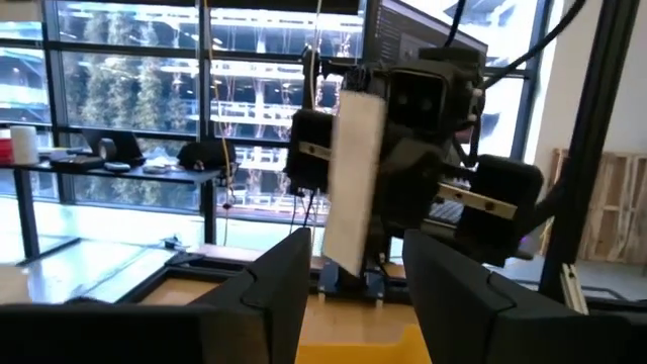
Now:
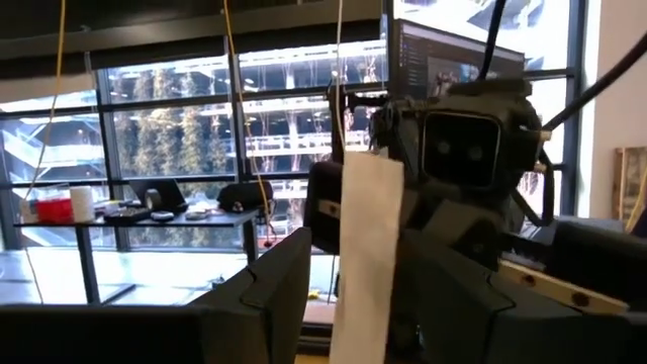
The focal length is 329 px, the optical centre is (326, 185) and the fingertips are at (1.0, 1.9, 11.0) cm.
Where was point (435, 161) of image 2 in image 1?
[395, 110]
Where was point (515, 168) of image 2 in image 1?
[454, 117]
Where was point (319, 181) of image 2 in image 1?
[301, 124]
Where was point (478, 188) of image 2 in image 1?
[427, 132]
